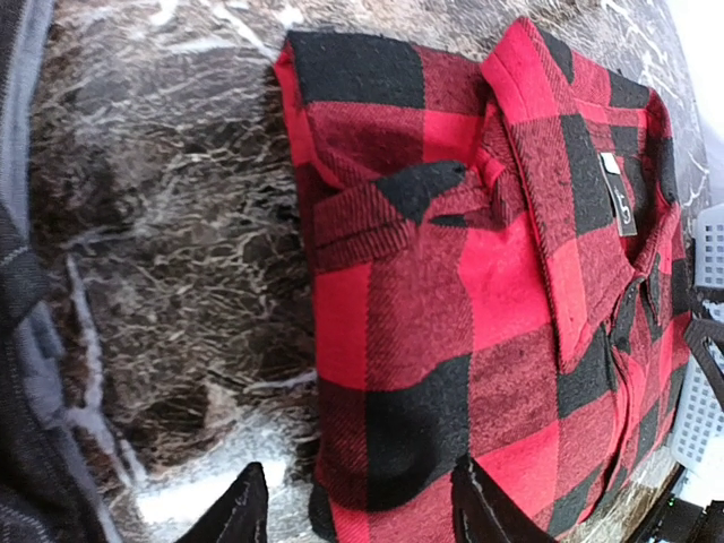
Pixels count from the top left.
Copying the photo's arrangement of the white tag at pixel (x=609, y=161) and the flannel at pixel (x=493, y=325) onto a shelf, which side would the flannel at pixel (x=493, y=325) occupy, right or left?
left
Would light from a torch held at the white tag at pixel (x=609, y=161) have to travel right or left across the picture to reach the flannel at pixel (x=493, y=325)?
left
